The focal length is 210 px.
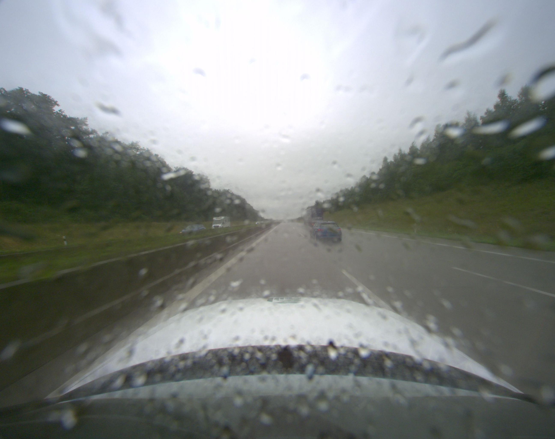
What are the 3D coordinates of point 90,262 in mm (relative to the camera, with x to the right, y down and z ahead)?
(-3095, 715, 3367)

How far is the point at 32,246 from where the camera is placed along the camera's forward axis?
14.5ft

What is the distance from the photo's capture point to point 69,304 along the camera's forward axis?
2.66 metres

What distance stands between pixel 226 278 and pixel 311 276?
236 centimetres

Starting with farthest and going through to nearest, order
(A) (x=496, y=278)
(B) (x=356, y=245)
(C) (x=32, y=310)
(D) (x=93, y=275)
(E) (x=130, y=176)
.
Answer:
(E) (x=130, y=176) > (B) (x=356, y=245) > (A) (x=496, y=278) > (D) (x=93, y=275) > (C) (x=32, y=310)

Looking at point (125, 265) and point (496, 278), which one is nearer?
point (125, 265)

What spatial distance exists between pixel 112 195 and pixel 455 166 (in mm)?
65995

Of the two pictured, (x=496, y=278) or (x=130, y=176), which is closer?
(x=496, y=278)

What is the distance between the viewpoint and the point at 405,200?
4218 cm

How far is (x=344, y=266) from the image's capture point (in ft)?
21.0

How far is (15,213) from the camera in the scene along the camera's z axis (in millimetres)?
30563

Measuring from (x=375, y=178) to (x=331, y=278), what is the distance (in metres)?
63.8

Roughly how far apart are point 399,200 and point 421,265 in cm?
4356

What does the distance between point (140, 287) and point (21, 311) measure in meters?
1.72

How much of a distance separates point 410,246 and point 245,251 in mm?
8802

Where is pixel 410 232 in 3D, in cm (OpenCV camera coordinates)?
(1239, 138, 2000)

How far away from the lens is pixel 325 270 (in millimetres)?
6198

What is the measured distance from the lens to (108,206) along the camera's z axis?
45.0 metres

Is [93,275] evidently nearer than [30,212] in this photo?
Yes

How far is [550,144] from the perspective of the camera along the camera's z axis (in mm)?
18380

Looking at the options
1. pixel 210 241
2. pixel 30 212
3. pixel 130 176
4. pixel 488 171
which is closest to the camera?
pixel 210 241

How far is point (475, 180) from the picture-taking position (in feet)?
90.0

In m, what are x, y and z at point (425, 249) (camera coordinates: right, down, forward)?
(7.07, 1.51, 10.21)
